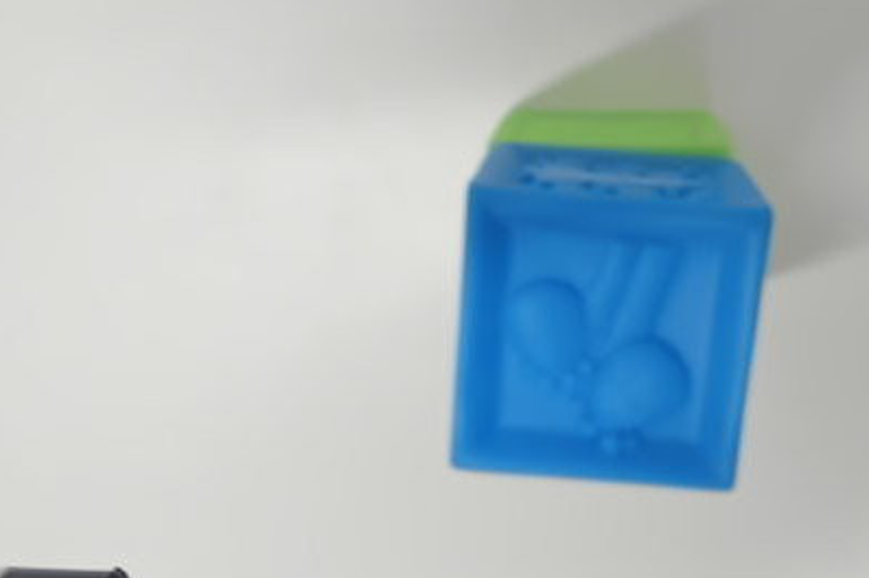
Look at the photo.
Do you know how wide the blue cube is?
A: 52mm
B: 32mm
A
